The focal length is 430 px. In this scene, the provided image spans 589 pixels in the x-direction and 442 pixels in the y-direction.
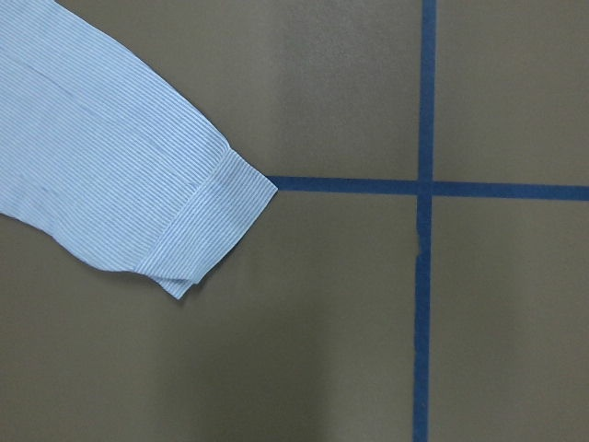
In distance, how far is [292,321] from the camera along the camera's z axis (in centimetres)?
28.6

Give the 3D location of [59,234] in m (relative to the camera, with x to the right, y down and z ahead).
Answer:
(-0.164, 0.010, 0.295)

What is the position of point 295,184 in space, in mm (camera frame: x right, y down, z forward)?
(0, -24, 294)

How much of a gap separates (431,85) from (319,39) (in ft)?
0.277

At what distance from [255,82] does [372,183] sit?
4.31 inches

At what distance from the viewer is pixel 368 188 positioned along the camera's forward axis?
0.290 metres

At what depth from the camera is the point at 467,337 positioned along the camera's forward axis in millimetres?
277

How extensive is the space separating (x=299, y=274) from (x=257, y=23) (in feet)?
0.596

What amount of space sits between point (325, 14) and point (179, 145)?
13.9 centimetres

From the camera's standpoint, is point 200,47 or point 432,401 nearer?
point 432,401

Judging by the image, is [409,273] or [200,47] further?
[200,47]

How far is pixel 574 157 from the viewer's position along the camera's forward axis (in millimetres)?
282

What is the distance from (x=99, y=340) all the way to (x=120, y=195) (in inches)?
3.98

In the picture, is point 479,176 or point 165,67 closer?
point 479,176

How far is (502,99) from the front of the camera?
289 millimetres

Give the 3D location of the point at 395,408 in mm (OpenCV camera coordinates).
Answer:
(65, 123, 277)

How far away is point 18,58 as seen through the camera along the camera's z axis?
0.313 m

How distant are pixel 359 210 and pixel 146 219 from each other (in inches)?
5.76

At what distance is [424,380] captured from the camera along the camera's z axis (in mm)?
277

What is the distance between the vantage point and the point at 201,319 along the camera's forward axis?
0.954ft

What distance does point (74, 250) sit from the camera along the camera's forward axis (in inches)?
11.45
